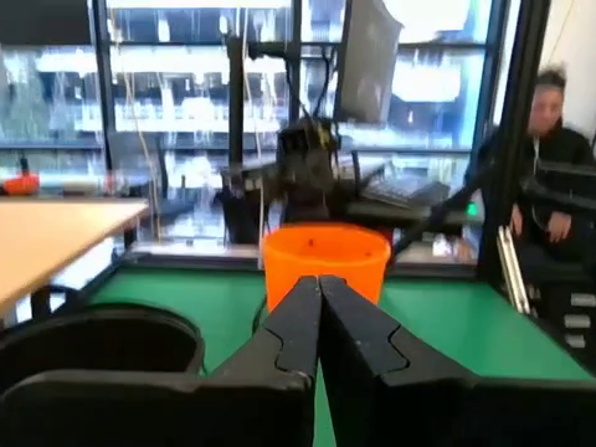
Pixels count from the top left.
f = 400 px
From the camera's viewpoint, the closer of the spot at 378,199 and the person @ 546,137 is the spot at 378,199.
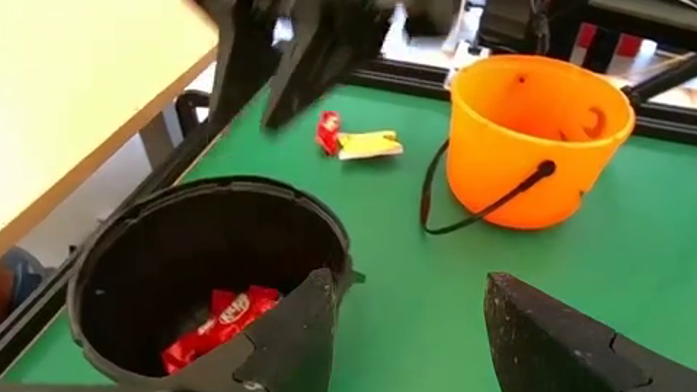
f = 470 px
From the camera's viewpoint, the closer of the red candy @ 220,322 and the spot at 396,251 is the red candy @ 220,322.
